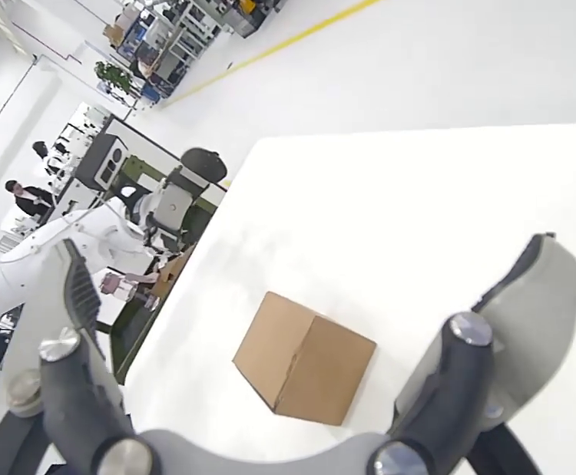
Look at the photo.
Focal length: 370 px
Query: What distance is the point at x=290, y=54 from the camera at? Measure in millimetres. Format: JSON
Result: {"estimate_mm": 2894}
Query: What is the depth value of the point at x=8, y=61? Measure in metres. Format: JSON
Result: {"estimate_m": 5.393}
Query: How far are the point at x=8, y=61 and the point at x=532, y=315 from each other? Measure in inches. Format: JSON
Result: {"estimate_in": 299.0}
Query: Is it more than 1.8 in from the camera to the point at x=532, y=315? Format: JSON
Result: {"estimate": true}
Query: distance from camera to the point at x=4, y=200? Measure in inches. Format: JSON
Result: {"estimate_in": 210.9}
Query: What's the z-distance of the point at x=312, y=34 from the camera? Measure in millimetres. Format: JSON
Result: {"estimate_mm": 2713}
